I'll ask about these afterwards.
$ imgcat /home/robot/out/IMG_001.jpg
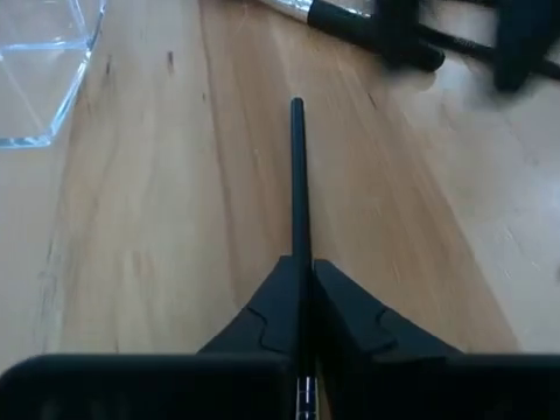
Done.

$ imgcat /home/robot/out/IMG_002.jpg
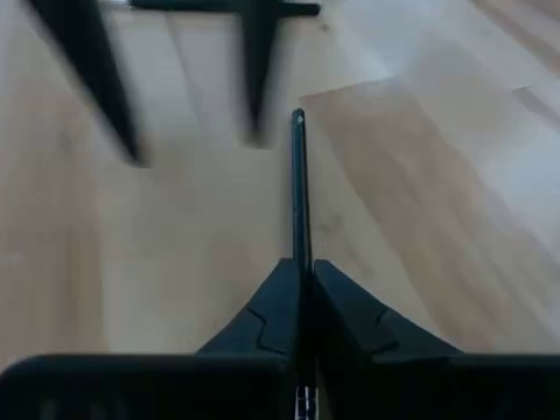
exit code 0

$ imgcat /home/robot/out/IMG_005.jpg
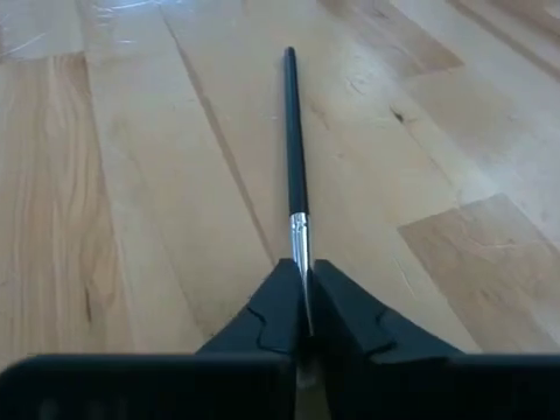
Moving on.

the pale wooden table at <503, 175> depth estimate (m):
0.124
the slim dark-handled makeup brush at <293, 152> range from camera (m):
0.122
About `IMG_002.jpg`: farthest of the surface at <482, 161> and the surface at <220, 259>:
surface at <482, 161>
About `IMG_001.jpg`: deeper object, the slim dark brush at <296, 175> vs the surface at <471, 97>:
surface at <471, 97>
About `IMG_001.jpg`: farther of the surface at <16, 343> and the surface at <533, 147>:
surface at <533, 147>
